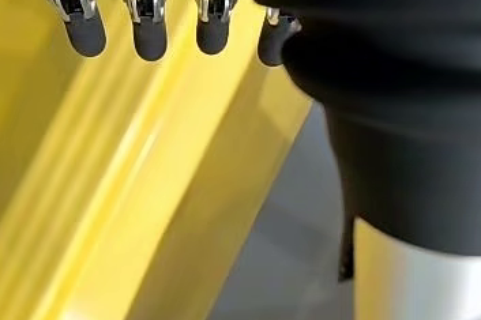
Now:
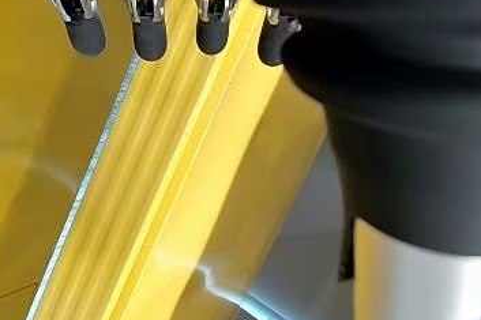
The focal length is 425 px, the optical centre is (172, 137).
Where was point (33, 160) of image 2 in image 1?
out of view
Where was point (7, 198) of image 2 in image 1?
out of view
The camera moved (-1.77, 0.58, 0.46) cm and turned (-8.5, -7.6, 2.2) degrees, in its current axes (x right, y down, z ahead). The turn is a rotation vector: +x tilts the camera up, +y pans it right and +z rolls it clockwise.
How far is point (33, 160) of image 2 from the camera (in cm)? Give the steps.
Same point in image 1: out of view, so can't triangulate
Depth ≈ 56.1 cm
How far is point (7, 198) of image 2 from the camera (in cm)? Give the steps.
Same point in image 1: out of view, so can't triangulate
Depth ≈ 54.8 cm
